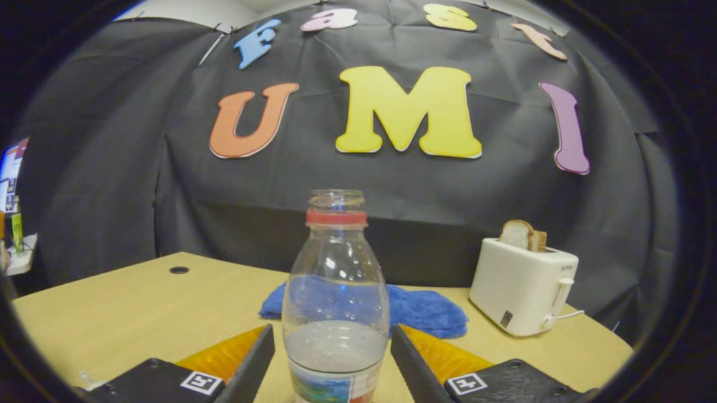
A string stretched from the spot at (474, 256) to the spot at (471, 319) would measure 18.9 cm.
Depth comparison of the spot at (471, 319) and the spot at (486, 175): the farther is the spot at (486, 175).
The camera sees the spot at (155, 170) at a depth of 71.1 cm.
The spot at (155, 170) and the spot at (412, 250) sit about 108.1 cm from each other.
Of the spot at (238, 207) and the spot at (474, 256), the shallower in depth is the spot at (474, 256).
